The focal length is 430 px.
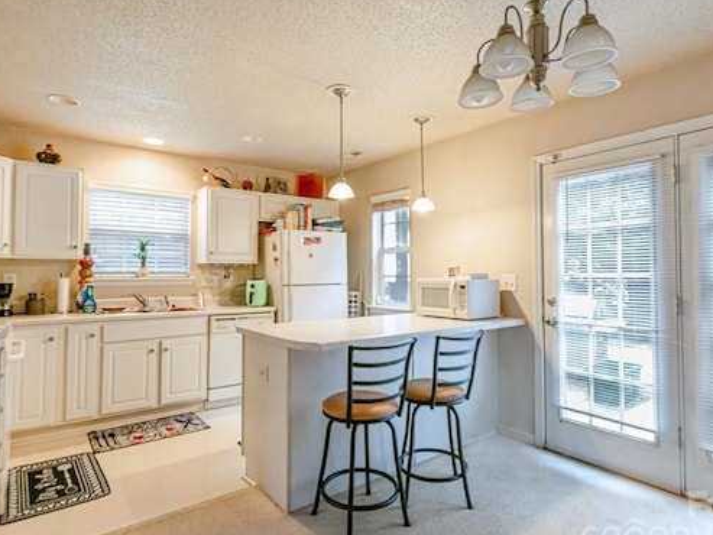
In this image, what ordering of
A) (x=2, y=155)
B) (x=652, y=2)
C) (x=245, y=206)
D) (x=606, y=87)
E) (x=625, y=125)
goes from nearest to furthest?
(x=606, y=87)
(x=652, y=2)
(x=625, y=125)
(x=2, y=155)
(x=245, y=206)

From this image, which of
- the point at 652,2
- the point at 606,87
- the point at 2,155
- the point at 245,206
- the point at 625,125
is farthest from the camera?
the point at 245,206

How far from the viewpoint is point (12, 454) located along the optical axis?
131 inches

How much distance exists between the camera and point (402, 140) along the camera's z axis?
4122mm

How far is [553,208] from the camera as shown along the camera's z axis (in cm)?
313

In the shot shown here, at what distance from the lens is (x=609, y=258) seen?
280 cm

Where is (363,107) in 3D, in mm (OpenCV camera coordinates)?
(61, -1236, 3307)

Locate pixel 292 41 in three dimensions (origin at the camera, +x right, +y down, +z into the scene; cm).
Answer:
(-35, -126, 239)

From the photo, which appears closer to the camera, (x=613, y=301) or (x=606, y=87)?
(x=606, y=87)

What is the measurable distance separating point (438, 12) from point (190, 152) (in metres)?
3.26

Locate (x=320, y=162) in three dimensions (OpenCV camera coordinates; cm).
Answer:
(-41, -121, 497)

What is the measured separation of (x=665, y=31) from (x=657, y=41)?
0.31 feet

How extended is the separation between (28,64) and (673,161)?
3.96 m

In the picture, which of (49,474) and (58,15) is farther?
(49,474)

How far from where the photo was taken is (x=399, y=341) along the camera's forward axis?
238 centimetres

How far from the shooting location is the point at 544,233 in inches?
125

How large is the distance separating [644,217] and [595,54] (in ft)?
5.27

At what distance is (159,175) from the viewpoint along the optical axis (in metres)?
4.52

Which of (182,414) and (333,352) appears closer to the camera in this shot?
(333,352)

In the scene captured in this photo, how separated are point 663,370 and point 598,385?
43 centimetres

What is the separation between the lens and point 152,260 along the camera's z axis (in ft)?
14.8

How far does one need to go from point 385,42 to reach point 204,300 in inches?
134

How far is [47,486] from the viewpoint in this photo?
2770 mm
